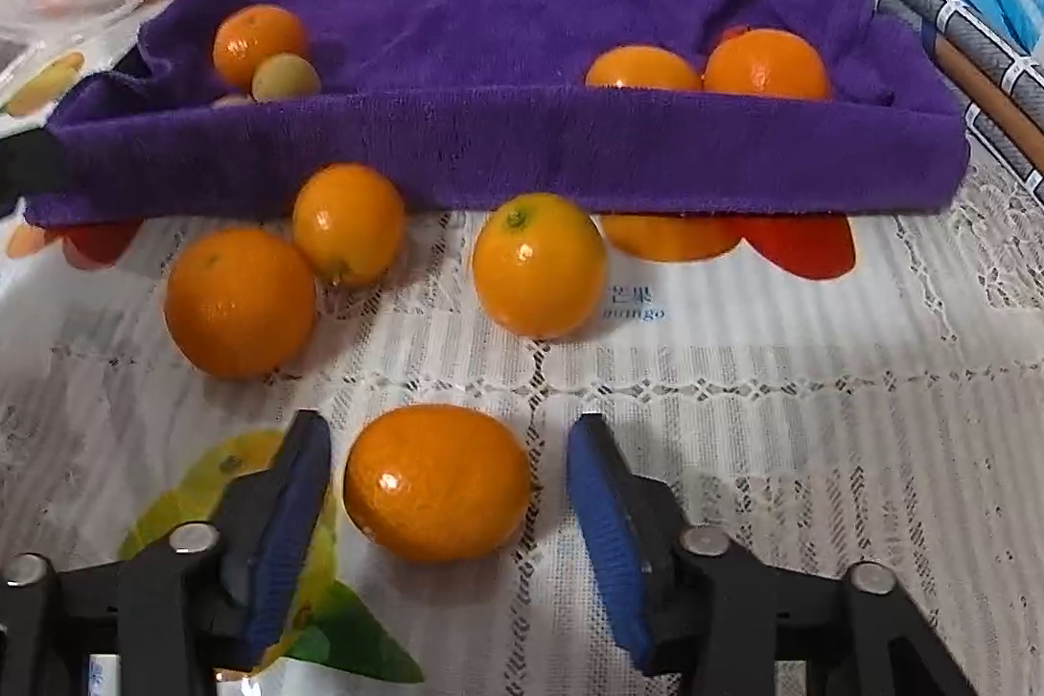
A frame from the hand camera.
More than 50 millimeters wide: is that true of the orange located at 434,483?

No

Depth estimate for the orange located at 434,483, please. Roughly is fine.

Around 101 millimeters

